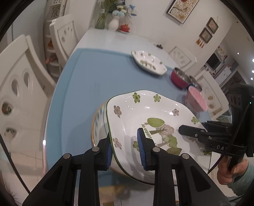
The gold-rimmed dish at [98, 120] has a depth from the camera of 0.190 meters.
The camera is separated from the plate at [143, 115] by 0.170 meters.
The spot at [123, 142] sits 0.113 meters from the camera.
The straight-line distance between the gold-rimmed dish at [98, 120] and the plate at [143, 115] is 0.089 meters.
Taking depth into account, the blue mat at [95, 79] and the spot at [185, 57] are 0.901 meters apart.
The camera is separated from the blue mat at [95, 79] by 0.280 meters.
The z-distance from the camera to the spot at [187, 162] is 0.054 meters.
